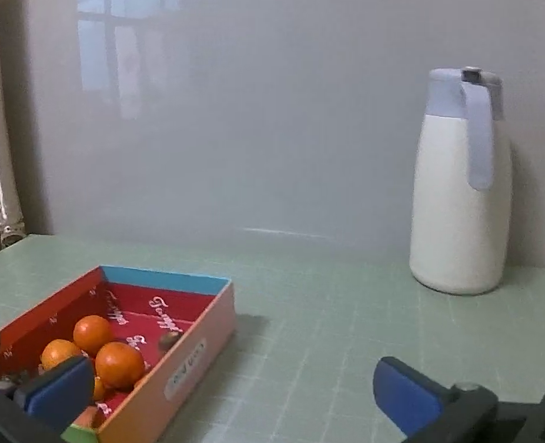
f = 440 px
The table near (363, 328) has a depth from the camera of 45 cm.
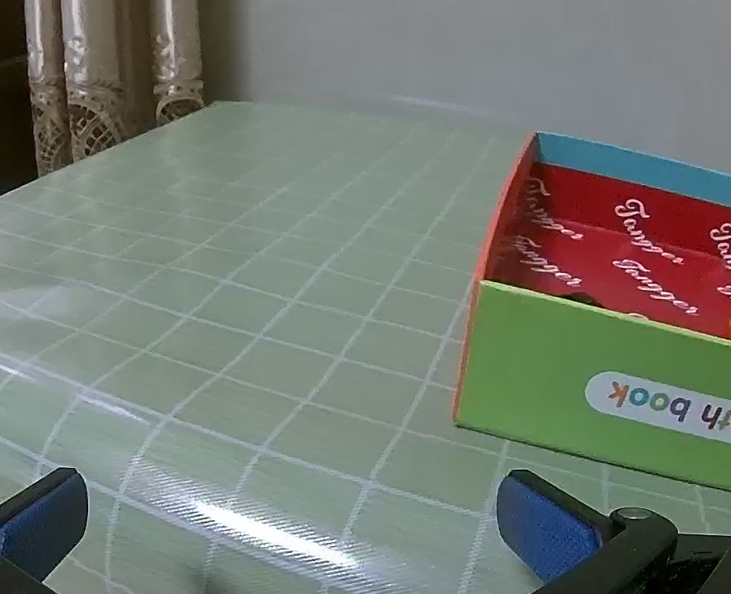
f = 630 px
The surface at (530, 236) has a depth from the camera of 38 cm.
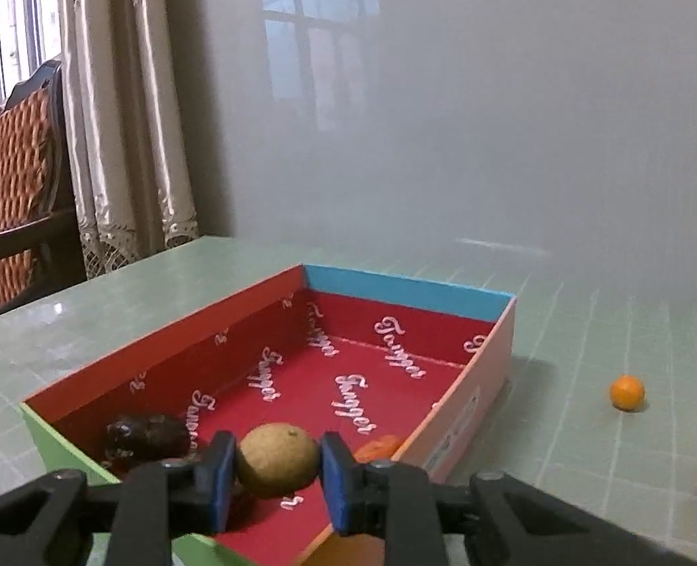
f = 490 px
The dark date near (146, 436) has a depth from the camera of 22 cm.
